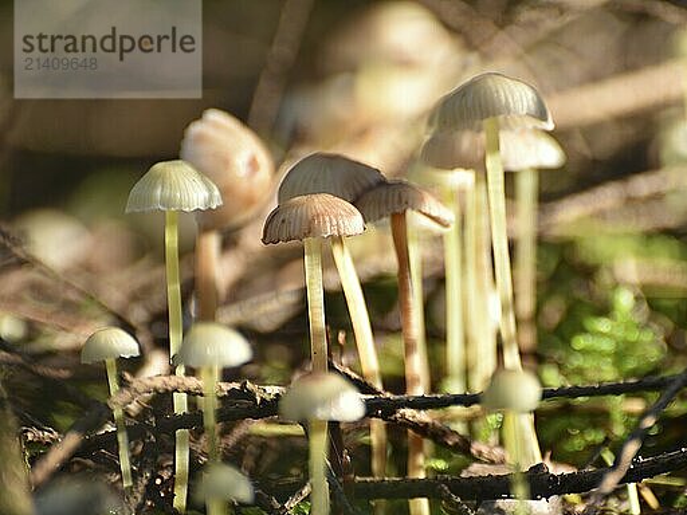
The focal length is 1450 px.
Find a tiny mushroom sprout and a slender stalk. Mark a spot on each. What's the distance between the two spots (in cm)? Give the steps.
Tiny mushroom sprout: pixel (175, 199), depth ≈ 20.5 cm
Slender stalk: pixel (505, 275), depth ≈ 22.4 cm
Offset across the image ≈ 4.9 cm
Depth offset = 22.4 - 20.5 = 1.9 cm
Total distance = sqrt(offset across the image^2 + depth offset^2) = sqrt(4.9^2 + 1.9^2) = 5.3 cm
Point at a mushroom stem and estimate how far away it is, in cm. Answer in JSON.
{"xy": [173, 350], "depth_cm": 21.4}
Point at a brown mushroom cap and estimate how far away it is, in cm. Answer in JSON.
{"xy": [489, 103], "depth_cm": 21.2}
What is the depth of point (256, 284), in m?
0.332
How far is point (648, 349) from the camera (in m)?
0.276
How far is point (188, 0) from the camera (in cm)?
28.2
